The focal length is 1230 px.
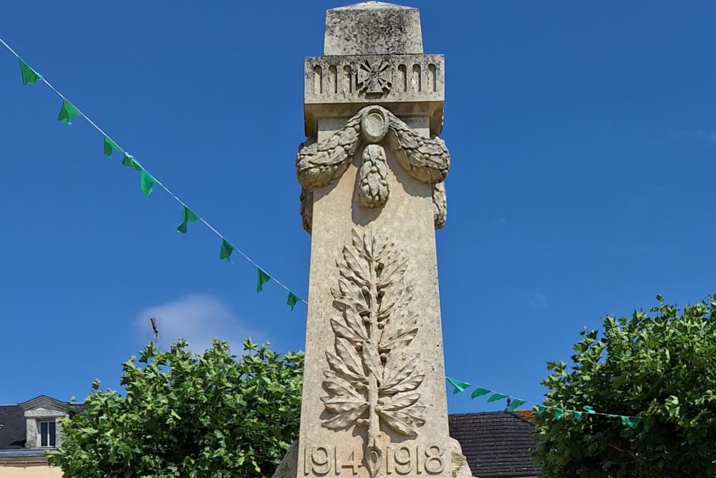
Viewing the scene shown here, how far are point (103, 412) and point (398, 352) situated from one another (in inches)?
495

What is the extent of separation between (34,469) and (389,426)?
32616 millimetres

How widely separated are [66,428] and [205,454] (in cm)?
315

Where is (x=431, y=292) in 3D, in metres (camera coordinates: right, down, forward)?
(0.51, 0.37, 8.55)

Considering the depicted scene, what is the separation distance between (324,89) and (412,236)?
4.15ft

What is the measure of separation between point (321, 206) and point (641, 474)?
31.1 feet

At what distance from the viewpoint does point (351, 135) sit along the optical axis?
28.8 feet

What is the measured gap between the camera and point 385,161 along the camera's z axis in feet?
28.8

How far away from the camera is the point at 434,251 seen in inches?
340

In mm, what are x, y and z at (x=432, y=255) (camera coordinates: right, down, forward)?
(522, 116, 8625)

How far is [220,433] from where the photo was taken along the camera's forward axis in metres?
18.6

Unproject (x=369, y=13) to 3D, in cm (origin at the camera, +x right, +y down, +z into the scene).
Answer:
(8, -169, 918)

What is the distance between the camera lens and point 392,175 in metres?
8.83

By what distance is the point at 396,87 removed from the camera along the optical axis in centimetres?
893

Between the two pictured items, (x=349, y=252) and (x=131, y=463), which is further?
(x=131, y=463)

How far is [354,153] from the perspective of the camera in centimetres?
883

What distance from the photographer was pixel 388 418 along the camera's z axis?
322 inches

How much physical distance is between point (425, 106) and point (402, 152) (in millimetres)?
422

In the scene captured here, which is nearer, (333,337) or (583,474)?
(333,337)

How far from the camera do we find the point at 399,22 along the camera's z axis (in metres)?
9.12
